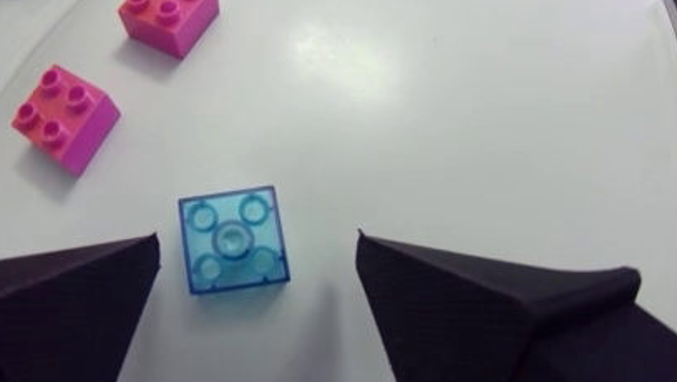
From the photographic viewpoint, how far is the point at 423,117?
0.158 meters

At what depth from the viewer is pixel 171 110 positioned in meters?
0.136

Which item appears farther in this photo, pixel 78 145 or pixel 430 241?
pixel 430 241

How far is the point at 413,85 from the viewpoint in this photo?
0.161m

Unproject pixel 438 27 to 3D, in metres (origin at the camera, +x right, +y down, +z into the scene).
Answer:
(0.054, -0.080, 0.173)

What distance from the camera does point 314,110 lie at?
0.486 ft

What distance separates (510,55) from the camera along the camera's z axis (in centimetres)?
18.0

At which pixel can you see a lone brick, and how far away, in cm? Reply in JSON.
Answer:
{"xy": [233, 244], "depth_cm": 11.2}

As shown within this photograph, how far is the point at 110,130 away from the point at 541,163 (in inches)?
7.68

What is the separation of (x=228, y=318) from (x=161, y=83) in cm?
9.7

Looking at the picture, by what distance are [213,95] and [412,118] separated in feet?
0.274

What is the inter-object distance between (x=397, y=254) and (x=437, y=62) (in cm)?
11.3

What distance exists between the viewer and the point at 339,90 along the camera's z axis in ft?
0.501

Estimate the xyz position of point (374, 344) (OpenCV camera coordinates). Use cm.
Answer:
(1.5, 5.7, 13.2)

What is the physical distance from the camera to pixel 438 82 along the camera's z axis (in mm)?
164

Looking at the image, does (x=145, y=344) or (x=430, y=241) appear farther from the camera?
(x=430, y=241)

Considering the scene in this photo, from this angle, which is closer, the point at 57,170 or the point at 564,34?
the point at 57,170

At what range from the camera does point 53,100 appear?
0.352 feet
